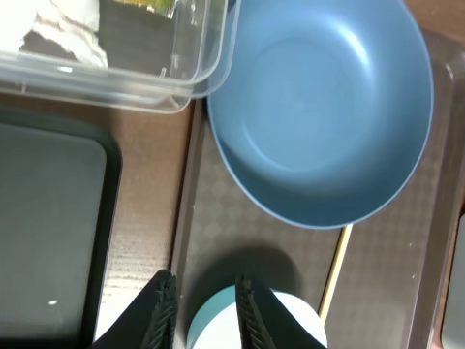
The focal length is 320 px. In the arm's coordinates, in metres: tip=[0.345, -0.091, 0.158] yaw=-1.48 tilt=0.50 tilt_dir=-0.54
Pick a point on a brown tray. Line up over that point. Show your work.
Brown tray: at (232, 238)
Going straight down, the gripper lands at: (137, 204)
Error right in the picture ~ 0.080 m
Error up in the picture ~ -0.033 m
Picture right, in the arm's axes = (cos(yaw), sin(yaw)) = (cos(-1.48), sin(-1.48)) = (0.091, -0.996)
Picture up, in the arm's axes = (-sin(yaw), cos(yaw)) = (0.996, 0.091)
Move = error right * picture right + error up * picture up = 0.080 * (0.091, -0.996) + (-0.033) * (0.996, 0.091) = (-0.026, -0.083) m
Target = tip + move = (0.345, -0.091) + (-0.026, -0.083) = (0.319, -0.174) m
Length of the move = sqrt((-0.026)**2 + (-0.083)**2) = 0.087 m
Already lined up (within 0.02 m)? 0.087 >= 0.02, so no
